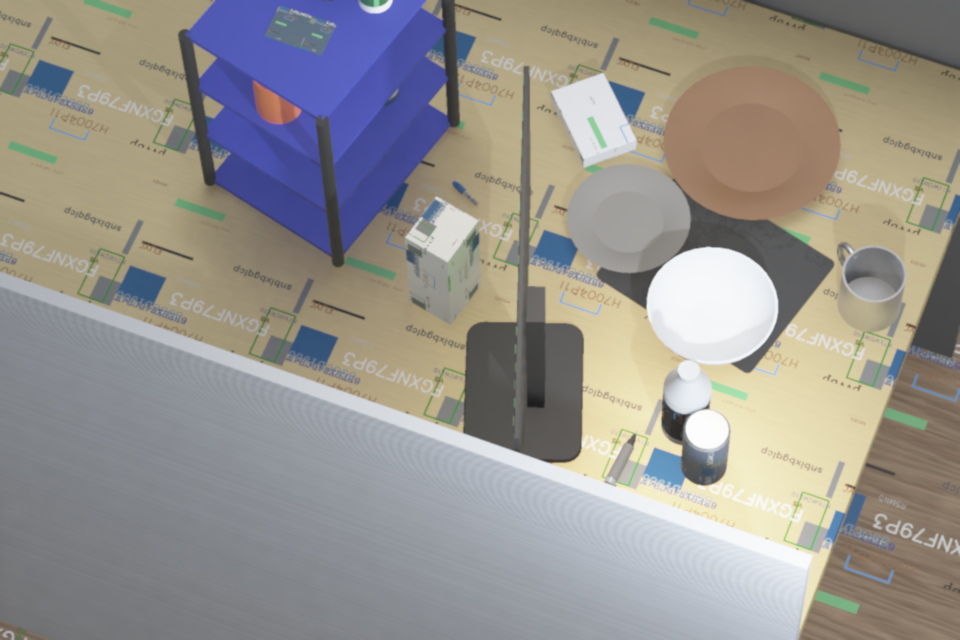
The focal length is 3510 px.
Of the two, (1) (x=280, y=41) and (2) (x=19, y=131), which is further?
(2) (x=19, y=131)

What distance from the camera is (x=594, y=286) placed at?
5116 millimetres

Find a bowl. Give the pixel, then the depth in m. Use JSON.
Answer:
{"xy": [712, 306], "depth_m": 5.091}

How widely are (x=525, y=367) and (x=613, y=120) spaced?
1.638 feet

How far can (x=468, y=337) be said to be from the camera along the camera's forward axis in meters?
5.070

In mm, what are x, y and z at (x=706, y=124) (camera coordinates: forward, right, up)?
(5229, 338, 291)

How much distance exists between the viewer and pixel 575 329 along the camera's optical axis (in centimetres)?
507.3

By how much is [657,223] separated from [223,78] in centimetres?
68.2

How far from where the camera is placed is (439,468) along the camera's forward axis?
15.168ft

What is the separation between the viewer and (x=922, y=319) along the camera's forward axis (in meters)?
6.012

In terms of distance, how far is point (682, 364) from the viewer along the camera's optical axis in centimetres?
486.0

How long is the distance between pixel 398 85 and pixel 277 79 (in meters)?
0.222

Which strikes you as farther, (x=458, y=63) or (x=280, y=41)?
(x=458, y=63)

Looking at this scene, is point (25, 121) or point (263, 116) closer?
point (263, 116)

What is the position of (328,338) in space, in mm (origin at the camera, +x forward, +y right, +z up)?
(5084, -220, -27)

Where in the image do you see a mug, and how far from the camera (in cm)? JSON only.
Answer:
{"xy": [870, 287], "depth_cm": 510.2}

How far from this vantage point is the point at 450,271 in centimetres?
495.2

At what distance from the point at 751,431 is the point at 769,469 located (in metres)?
0.064

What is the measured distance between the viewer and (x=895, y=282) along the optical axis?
16.663ft
